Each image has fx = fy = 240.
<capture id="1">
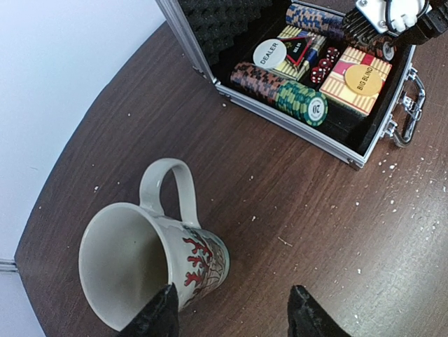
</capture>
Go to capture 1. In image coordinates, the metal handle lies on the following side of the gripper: right.
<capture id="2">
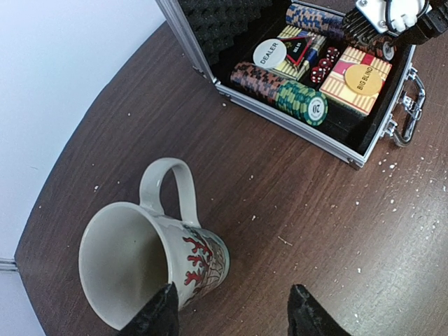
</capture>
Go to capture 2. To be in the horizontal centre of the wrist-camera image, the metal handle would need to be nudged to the left.
